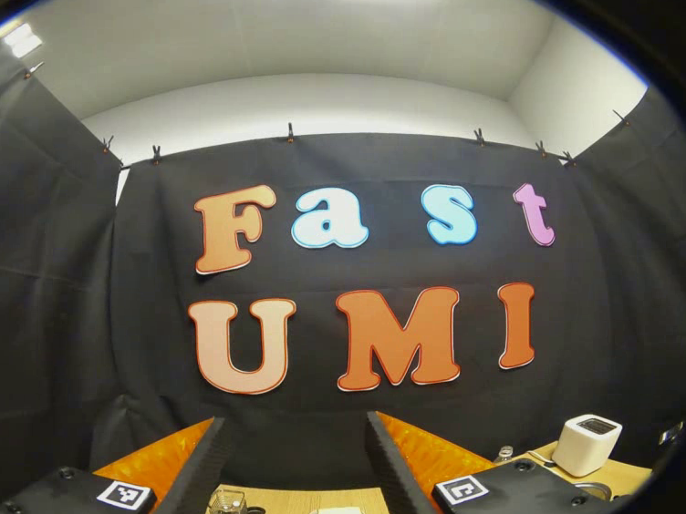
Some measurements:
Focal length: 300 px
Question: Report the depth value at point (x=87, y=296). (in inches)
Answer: 23.6 in

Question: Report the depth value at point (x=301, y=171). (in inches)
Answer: 39.4 in

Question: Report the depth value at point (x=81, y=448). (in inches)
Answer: 13.4 in

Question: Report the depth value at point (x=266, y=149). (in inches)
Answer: 41.4 in

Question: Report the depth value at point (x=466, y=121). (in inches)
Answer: 84.4 in

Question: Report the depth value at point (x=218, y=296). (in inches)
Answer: 31.3 in

